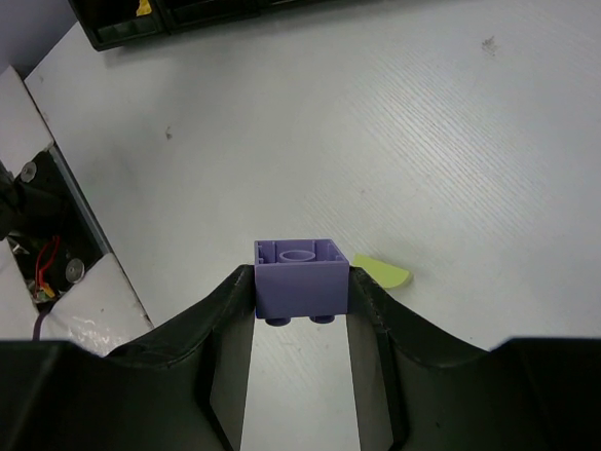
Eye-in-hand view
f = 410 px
- Guess how far the spot at (x=332, y=11) is from the lens. Use a full sentence.
- Looking through the camera, the spot at (x=332, y=11) is about 43.4 cm away.
- What's the camera depth reading for the spot at (x=109, y=134)? Use a full sentence.
- In camera coordinates, the spot at (x=109, y=134) has a depth of 51.8 cm.
- How do the spot at (x=29, y=102) and the spot at (x=126, y=181) compare, which is closer to the camera? Use a full sentence.
- Comparing the spot at (x=29, y=102) and the spot at (x=126, y=181), the smaller distance from the camera belongs to the spot at (x=126, y=181).
- which is nearer, the spot at (x=402, y=437) or the spot at (x=432, y=242)
Use a full sentence.
- From the camera's viewpoint, the closer of the spot at (x=402, y=437) and the spot at (x=432, y=242) is the spot at (x=402, y=437).
- what is distance of the spot at (x=474, y=260) to the camera
Use a full sentence.
- From the lens, the spot at (x=474, y=260) is about 33.6 cm away.
